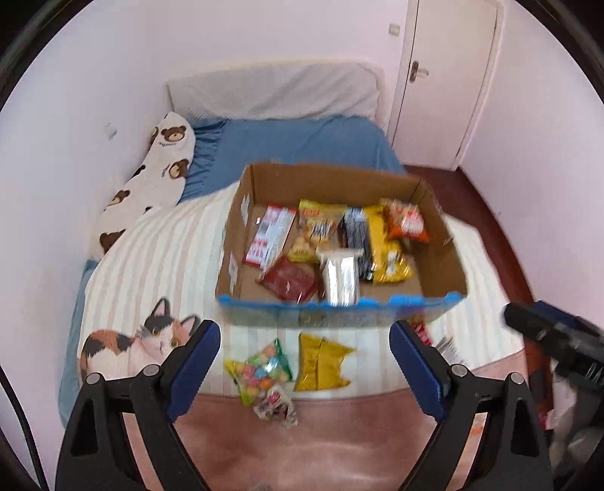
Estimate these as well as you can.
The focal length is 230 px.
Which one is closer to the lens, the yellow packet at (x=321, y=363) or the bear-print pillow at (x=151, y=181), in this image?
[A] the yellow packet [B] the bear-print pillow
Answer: A
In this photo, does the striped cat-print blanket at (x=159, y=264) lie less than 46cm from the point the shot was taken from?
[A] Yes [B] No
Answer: A
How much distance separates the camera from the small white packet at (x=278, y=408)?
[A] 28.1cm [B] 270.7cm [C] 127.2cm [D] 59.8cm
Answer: A
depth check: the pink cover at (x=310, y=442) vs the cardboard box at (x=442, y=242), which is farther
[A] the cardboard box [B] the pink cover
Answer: A
